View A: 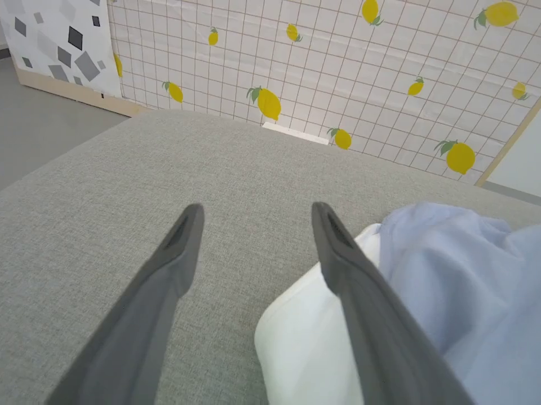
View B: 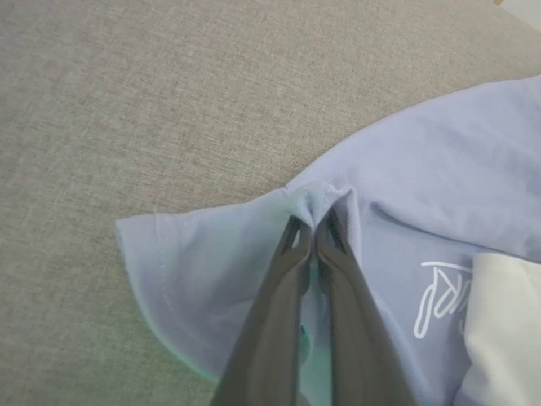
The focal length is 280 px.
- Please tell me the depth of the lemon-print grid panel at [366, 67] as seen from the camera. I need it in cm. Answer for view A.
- 75.7 centimetres
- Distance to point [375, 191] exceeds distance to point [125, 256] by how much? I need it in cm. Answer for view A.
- 11.8 centimetres
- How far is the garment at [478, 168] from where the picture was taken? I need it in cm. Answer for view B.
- 15.7 centimetres
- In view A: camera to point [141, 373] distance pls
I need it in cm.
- 5.7 centimetres
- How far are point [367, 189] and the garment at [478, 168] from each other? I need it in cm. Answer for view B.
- 8.5 centimetres
